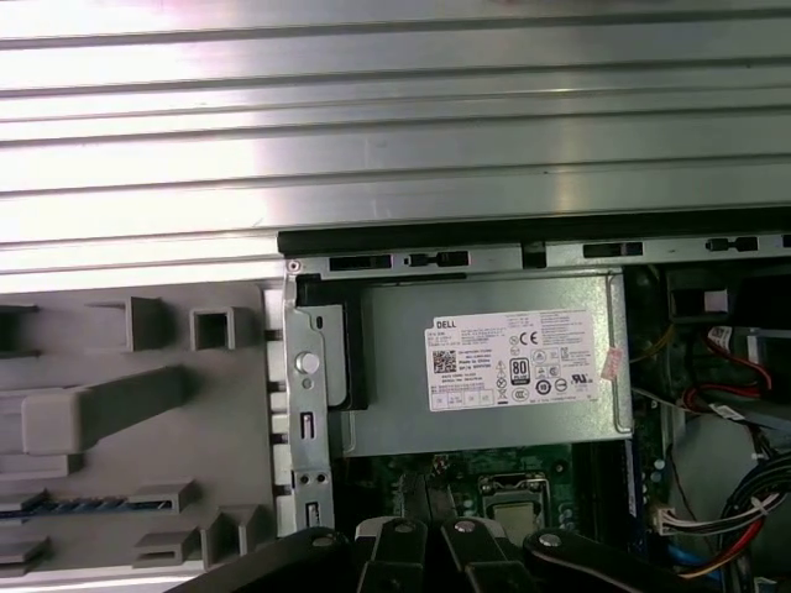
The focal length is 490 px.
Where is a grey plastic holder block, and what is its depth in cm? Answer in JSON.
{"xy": [64, 423], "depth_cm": 23.0}
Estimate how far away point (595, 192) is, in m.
0.389
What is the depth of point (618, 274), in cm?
22.5
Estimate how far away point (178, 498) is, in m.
0.344
